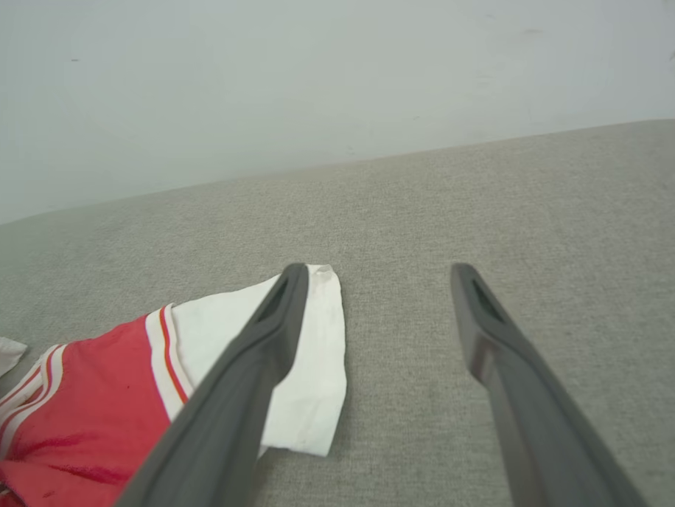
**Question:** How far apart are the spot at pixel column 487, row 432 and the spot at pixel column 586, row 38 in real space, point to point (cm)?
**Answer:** 51.3cm

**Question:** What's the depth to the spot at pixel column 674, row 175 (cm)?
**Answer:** 25.8cm

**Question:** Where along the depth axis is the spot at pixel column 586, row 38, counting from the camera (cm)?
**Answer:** 42.4cm

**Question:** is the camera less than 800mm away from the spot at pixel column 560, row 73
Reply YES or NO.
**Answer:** YES

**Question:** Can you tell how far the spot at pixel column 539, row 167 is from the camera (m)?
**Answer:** 0.309m

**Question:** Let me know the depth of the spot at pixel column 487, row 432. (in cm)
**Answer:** 16.1cm

